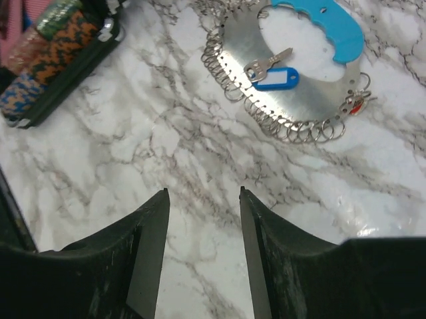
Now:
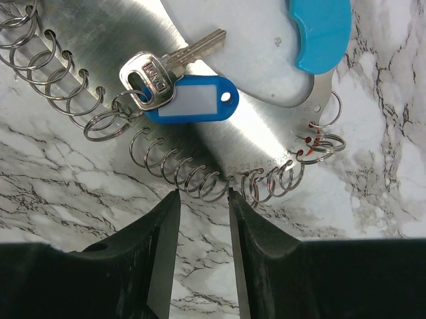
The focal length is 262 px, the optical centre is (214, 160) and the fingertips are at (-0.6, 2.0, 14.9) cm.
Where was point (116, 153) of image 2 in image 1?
[238, 110]
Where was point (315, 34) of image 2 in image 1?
[340, 42]
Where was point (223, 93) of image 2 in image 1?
[291, 75]
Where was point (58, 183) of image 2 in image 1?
[210, 125]
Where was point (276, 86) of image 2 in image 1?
[327, 71]
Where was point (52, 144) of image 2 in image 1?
[213, 105]
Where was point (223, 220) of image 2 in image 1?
[298, 161]
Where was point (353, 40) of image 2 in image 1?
[376, 42]
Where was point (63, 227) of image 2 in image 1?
[206, 152]
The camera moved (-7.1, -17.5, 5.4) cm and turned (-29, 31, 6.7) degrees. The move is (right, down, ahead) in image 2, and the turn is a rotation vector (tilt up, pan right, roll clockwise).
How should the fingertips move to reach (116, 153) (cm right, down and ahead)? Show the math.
Same point in image 1: (238, 110)
Lens distortion: small
With the camera's turn undone = (238, 110) rotated by (29, -31, -6.7) degrees = (47, -76)
Parallax in y = -76 - 153 = -229 px
Pixels from centre = -76 - 160 = -236 px
Depth = (focal length * move down - pixels from centre * move ahead) / parallax = (262 * (-17.5) - (-236) * 5.4) / (-229) = (-4585 - (-1274.4)) / (-229) = -3310.6 / (-229) = 14.5 cm
Right of the camera = (x - centre x) * depth / focal length = (116 - 214) * 14.5 / 262 = -5.4 cm
Down from the camera = (y - centre y) * depth / focal length = (153 - 160) * 14.5 / 262 = -0.4 cm
From the fingertips = (right, down, depth) - fingertips = (-5.4, -0.4, 14.5) - (-0.6, 2.0, 14.9) = (-4.8, -2.4, -0.4) cm
Is that point where the fingertips would close? no
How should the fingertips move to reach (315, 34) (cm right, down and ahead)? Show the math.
Same point in image 1: (340, 42)
Lens distortion: small
With the camera's turn undone = (340, 42) rotated by (29, -31, -6.7) degrees = (179, -171)
Parallax in y = -171 - 34 = -205 px
Pixels from centre = -171 - 160 = -331 px
Depth = (focal length * move down - pixels from centre * move ahead) / parallax = (262 * (-17.5) - (-331) * 5.4) / (-205) = (-4585 - (-1787.4)) / (-205) = -2797.6 / (-205) = 13.6 cm
Right of the camera = (x - centre x) * depth / focal length = (315 - 214) * 13.6 / 262 = 5.2 cm
Down from the camera = (y - centre y) * depth / focal length = (34 - 160) * 13.6 / 262 = -6.5 cm
From the fingertips = (right, down, depth) - fingertips = (5.2, -6.5, 13.6) - (-0.6, 2.0, 14.9) = (5.8, -8.5, -1.3) cm
Is that point where the fingertips would close? no
